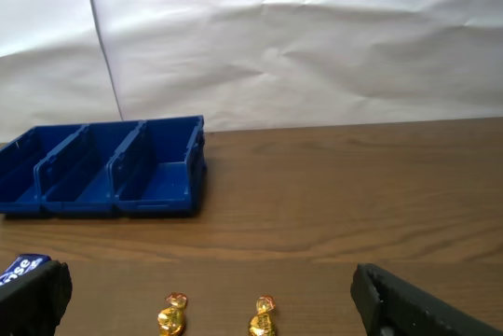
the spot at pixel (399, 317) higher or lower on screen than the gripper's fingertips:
Lower.
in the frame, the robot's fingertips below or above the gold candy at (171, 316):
Above.
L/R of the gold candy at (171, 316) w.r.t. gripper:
Left.
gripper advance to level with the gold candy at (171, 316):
9.7 centimetres.
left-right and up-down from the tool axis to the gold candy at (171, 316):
Left: 3.9 centimetres and down: 16.1 centimetres.
